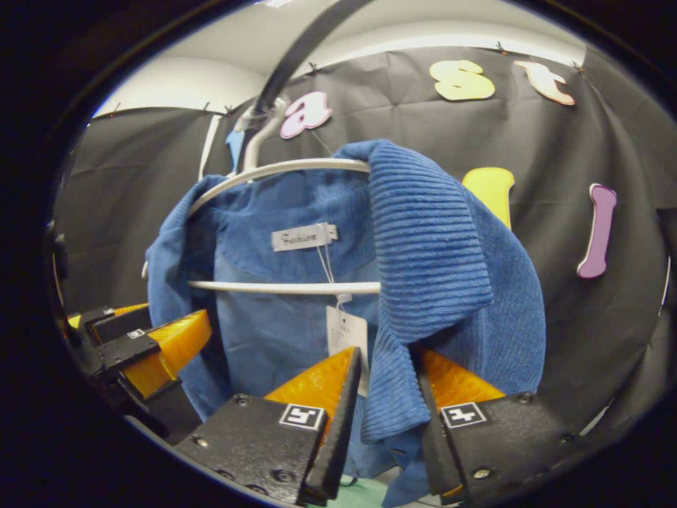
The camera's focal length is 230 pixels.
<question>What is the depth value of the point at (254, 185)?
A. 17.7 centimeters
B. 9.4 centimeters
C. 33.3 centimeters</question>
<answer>A. 17.7 centimeters</answer>
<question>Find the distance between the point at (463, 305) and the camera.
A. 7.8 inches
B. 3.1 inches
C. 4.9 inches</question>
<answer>B. 3.1 inches</answer>
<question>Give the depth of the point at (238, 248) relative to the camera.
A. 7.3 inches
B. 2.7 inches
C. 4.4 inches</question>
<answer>A. 7.3 inches</answer>
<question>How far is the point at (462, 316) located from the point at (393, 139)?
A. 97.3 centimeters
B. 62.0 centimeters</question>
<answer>B. 62.0 centimeters</answer>
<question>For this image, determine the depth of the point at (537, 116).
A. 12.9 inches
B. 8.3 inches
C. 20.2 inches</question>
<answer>A. 12.9 inches</answer>
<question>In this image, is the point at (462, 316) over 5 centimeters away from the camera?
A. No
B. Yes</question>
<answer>B. Yes</answer>
